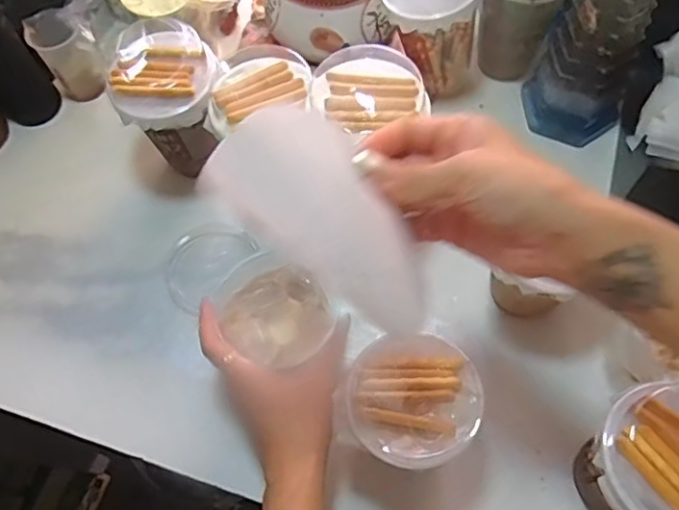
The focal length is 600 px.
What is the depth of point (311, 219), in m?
0.271
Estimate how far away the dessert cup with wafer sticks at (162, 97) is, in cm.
54.1
